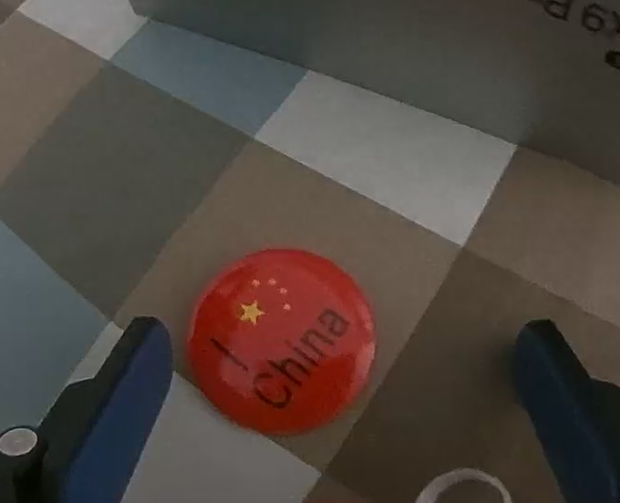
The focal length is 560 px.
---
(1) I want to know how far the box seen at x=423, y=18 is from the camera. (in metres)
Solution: Approx. 0.116 m
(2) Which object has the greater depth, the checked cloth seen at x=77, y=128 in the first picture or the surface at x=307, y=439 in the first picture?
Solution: The checked cloth seen at x=77, y=128 in the first picture
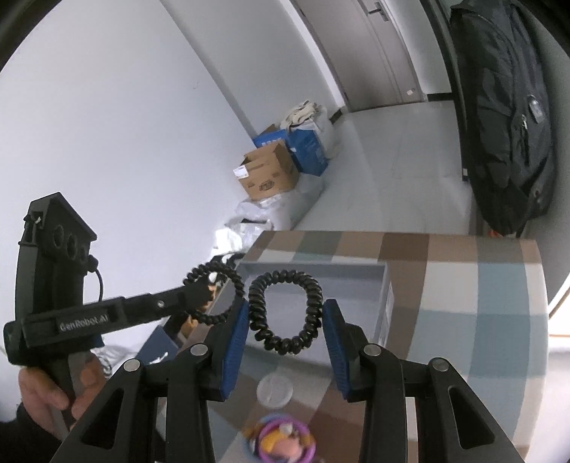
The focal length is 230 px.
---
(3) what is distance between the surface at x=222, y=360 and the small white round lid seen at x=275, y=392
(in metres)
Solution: Approx. 0.175 m
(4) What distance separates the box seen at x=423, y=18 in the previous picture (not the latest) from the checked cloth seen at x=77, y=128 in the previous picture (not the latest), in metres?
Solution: Approx. 0.109 m
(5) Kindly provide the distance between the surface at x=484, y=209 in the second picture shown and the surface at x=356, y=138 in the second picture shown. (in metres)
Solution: Approx. 1.466 m
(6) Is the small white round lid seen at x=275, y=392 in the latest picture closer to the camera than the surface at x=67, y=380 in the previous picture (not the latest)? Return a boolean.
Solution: False
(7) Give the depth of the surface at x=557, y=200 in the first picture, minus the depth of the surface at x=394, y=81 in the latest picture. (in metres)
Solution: -1.599 m
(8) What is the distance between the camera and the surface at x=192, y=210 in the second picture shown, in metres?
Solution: Approx. 1.073 m
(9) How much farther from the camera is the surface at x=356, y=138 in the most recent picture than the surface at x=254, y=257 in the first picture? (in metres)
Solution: 1.512 m
